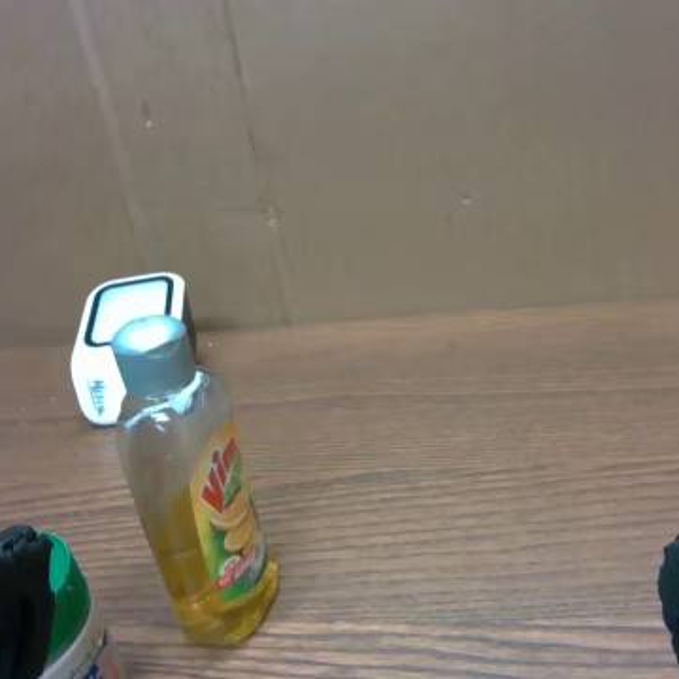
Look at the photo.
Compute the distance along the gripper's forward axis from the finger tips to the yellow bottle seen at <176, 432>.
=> 14.7 centimeters
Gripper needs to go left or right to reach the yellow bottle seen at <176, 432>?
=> left
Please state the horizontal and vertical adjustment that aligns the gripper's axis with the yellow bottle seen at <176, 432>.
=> 8.3 centimeters to the left, 7.4 centimeters down
